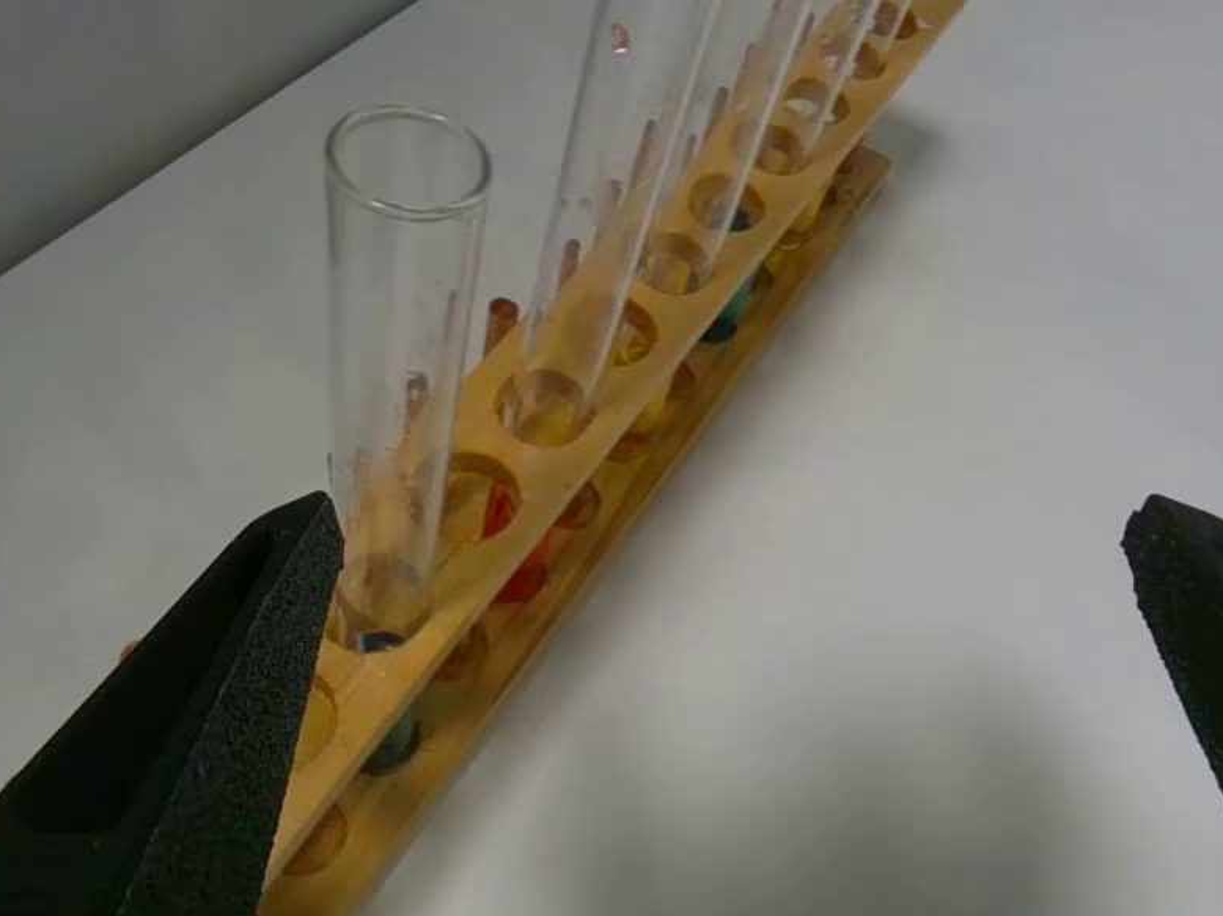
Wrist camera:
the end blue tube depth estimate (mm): 134
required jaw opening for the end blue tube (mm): 18
